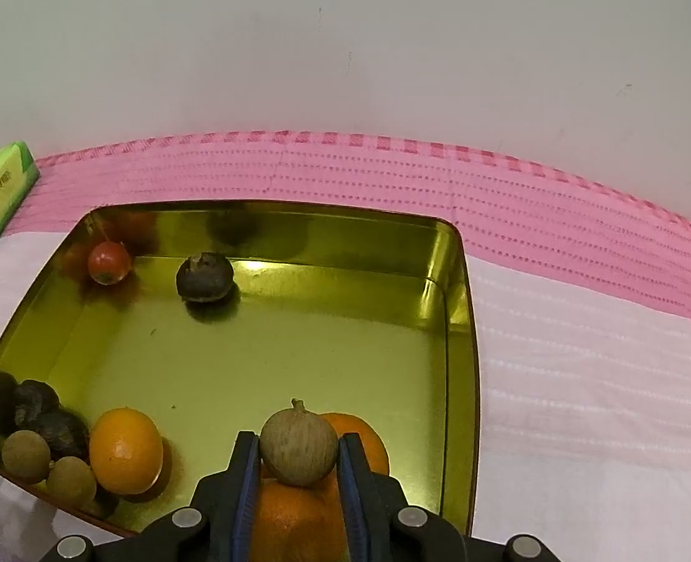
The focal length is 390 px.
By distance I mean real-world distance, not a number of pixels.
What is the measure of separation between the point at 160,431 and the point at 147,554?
12.7cm

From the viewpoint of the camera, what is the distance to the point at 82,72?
12.54 inches

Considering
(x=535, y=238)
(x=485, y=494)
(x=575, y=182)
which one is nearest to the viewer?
(x=485, y=494)

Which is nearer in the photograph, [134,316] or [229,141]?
[134,316]

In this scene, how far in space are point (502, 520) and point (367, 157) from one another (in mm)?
297

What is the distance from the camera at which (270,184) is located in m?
0.309

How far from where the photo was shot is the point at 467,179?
31.9cm

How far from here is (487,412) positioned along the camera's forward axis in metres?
0.178

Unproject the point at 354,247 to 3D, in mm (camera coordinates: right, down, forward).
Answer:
(5, -20, 223)

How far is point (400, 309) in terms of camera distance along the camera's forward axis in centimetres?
22.1

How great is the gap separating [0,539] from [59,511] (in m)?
0.051

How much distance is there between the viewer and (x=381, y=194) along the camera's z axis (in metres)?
0.300

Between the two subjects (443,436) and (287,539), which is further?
(443,436)

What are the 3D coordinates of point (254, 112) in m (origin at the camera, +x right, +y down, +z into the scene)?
(-0.085, -0.174, 0.357)

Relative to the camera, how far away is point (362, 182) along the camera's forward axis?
312 millimetres

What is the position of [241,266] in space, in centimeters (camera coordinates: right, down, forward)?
(-6.6, -1.0, 24.1)

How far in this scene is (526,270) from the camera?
9.87 inches

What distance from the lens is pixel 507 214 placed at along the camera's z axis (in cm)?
29.0

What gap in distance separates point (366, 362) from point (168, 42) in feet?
1.171

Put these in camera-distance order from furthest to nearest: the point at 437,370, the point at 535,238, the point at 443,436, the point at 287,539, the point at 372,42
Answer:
the point at 372,42 → the point at 535,238 → the point at 437,370 → the point at 443,436 → the point at 287,539

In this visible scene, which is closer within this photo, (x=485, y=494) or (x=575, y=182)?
(x=485, y=494)

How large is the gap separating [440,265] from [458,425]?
0.310ft

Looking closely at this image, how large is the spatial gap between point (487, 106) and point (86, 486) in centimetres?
40.3
